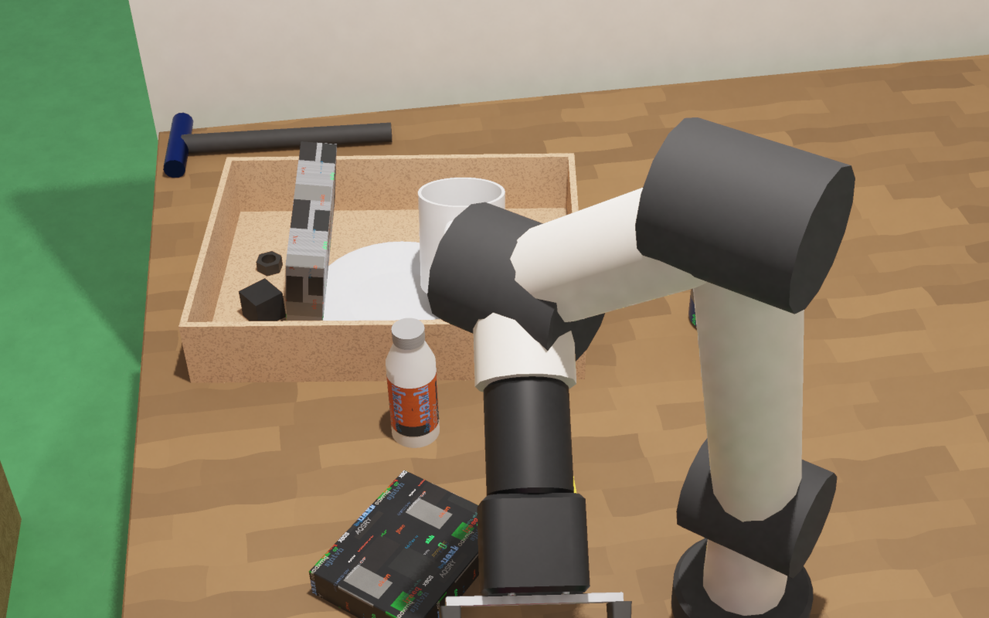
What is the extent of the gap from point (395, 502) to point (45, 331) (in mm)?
1519

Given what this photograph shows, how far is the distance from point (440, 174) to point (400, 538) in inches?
20.72

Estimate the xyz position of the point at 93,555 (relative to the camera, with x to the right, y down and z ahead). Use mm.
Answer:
(-624, 384, 2091)

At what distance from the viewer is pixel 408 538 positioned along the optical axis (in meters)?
1.16

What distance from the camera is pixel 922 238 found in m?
1.53

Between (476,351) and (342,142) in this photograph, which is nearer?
(476,351)

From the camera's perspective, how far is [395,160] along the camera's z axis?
1538 millimetres

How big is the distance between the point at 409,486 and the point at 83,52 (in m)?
2.45

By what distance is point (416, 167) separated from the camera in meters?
1.54

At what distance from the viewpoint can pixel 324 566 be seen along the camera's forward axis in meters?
1.14

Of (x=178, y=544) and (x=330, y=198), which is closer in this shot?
(x=178, y=544)

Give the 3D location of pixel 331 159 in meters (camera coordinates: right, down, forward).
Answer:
(-0.173, -0.159, 1.429)

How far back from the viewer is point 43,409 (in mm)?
2345

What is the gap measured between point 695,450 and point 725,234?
0.58 metres

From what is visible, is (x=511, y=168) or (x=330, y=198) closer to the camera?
(x=330, y=198)

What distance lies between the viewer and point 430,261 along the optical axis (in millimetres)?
1385

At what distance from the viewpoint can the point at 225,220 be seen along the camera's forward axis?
1.50 metres
